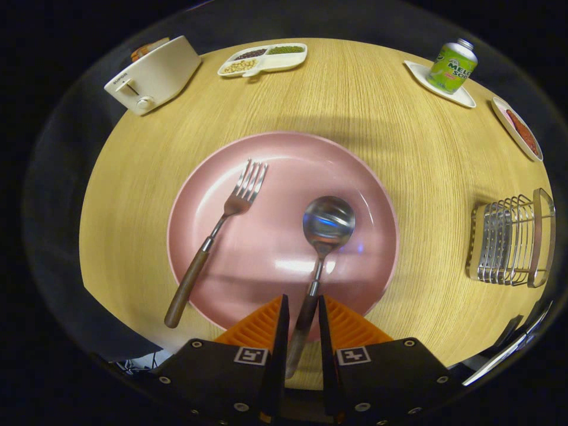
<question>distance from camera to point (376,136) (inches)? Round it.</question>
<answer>7</answer>
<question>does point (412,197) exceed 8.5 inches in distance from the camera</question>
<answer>no</answer>
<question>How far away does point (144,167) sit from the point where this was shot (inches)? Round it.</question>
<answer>9</answer>
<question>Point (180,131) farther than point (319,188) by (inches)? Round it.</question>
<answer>2</answer>
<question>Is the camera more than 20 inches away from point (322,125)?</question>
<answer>no</answer>
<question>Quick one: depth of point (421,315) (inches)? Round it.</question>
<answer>5</answer>
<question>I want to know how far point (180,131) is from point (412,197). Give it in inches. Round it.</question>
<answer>13</answer>
